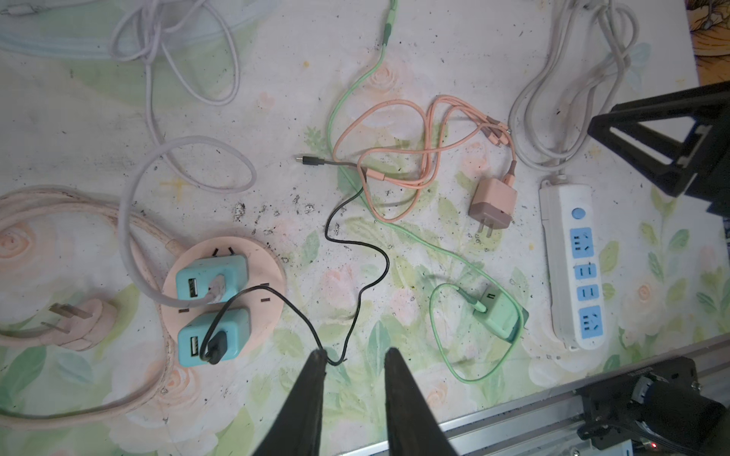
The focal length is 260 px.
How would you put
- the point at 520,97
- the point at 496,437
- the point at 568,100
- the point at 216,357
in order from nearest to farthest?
the point at 216,357
the point at 496,437
the point at 520,97
the point at 568,100

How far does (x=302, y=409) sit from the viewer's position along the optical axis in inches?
2.64

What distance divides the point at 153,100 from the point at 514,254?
43.6 centimetres

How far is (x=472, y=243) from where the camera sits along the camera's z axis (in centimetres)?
31.5

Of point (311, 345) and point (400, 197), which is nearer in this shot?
point (311, 345)

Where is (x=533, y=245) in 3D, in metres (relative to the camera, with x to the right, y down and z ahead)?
(0.232, 0.032, 0.334)

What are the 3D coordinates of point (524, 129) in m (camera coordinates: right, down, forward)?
(0.228, -0.113, 0.345)

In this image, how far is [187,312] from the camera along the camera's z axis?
222 millimetres

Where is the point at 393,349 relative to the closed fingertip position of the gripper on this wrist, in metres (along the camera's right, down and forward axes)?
(0.015, -0.004, 0.005)

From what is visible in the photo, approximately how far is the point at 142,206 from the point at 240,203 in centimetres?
8.7

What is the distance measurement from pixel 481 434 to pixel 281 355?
25.1 cm

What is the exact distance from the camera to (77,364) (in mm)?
223

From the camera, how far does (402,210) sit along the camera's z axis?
298 millimetres

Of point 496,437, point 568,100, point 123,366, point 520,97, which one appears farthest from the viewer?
point 568,100

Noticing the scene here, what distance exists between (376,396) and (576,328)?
25.0 centimetres

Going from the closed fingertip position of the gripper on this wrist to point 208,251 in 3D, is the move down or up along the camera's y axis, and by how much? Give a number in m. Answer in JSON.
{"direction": "up", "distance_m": 0.024}

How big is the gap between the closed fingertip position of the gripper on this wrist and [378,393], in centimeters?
22.4

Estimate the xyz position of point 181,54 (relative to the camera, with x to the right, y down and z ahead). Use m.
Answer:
(-0.177, -0.156, 0.259)

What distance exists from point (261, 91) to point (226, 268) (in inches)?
7.20

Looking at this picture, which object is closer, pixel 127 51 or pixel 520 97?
pixel 127 51

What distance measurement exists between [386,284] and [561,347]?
0.25 metres

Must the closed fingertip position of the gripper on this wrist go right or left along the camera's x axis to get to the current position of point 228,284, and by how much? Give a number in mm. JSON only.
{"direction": "left", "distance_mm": 91}

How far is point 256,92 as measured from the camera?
0.27m

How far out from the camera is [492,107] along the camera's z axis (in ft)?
1.10

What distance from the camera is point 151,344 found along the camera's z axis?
0.24m

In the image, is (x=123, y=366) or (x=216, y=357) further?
(x=123, y=366)

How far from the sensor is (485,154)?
1.077 feet
